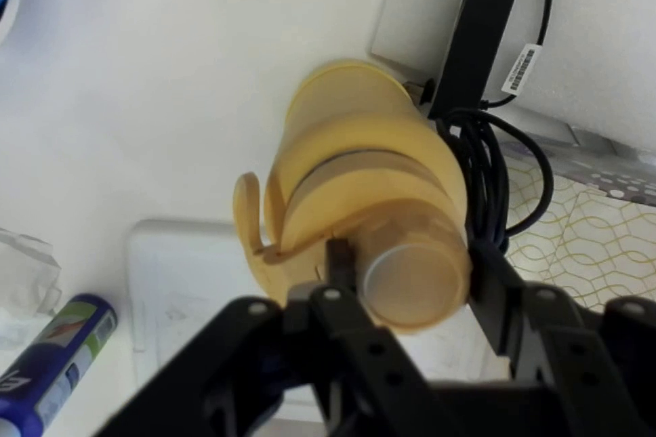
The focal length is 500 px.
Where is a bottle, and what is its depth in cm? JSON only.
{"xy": [13, 413], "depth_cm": 32.9}
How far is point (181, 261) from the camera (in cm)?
42.8
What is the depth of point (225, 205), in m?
0.41
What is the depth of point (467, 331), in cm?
44.8
